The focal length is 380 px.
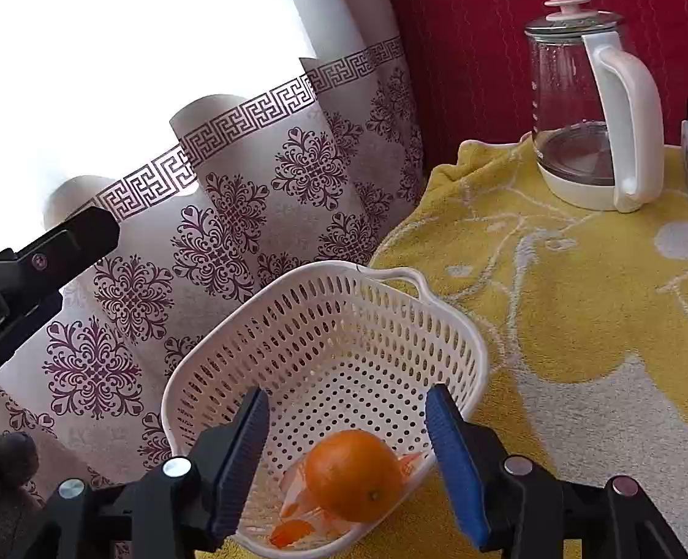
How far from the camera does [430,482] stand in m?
0.195

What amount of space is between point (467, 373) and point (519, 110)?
721 millimetres

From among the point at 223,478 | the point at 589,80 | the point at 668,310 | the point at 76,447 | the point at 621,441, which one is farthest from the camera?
the point at 76,447

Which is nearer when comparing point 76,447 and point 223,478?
point 223,478

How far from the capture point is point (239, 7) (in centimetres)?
48.7

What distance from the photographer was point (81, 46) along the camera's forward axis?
1.078 ft

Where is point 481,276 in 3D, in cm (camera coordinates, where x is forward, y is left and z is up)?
(30.3, -11.6, 0.3)

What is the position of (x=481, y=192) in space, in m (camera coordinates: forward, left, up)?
(0.391, -0.151, 0.097)

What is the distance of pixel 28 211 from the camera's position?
1.055 ft

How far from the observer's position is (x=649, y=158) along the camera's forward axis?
0.706ft

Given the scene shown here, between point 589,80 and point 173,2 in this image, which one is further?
point 173,2

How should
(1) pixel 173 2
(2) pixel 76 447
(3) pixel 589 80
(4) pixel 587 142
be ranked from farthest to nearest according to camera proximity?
(1) pixel 173 2 > (2) pixel 76 447 > (4) pixel 587 142 > (3) pixel 589 80

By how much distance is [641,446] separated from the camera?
15.1cm

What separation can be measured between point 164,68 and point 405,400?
0.527 m

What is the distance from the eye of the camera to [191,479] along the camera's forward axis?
0.069 m

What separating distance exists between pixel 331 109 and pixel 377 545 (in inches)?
26.62

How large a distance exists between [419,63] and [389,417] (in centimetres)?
83.3

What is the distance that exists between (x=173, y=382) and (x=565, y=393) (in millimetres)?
256

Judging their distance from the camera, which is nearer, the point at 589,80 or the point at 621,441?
the point at 621,441

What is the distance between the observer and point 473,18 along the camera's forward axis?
2.073 ft

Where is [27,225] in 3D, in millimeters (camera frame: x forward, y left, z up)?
(316, 361, 68)

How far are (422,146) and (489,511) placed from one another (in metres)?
0.937

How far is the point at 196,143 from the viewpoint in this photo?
50.2 cm
